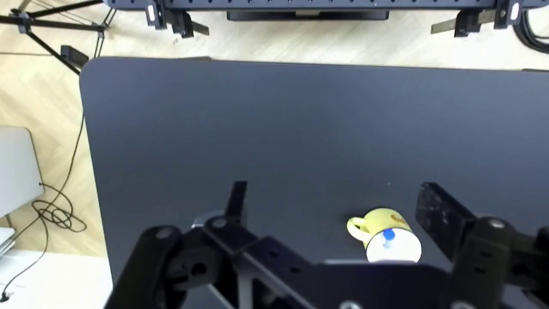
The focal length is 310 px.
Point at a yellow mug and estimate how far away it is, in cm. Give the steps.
Pixel: (382, 230)
Edge pixels: (366, 251), (407, 223)
Size in the image = √((407 − 366)² + (251 − 223)²) = 50 px
Physical size ≈ 8.6 cm
Distance from the camera = focal length × physical size ÷ size in the image = 310 × 8.6 ÷ 50 = 53.3 cm
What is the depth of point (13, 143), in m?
1.362
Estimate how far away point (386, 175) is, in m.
0.589
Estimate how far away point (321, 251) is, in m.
0.653
